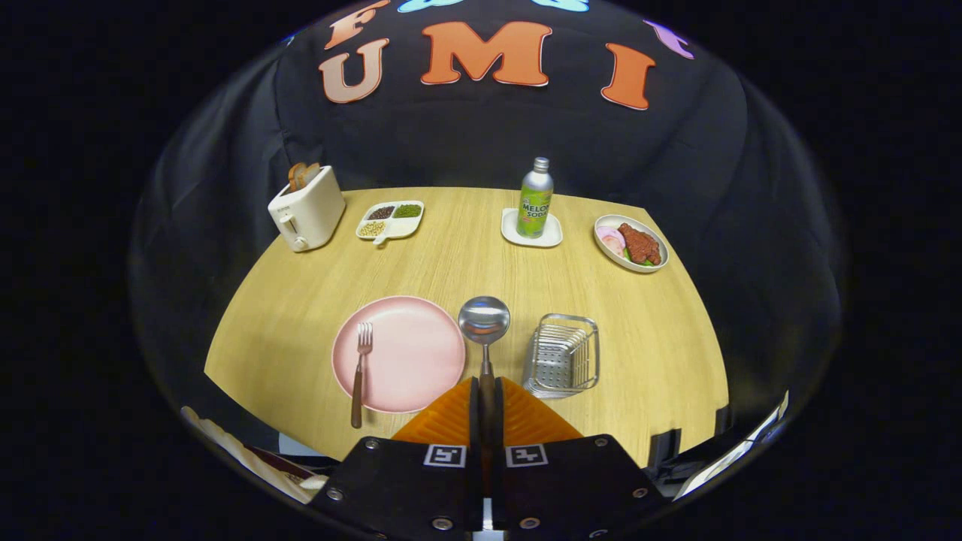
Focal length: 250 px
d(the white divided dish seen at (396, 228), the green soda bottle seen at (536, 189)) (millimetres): 317
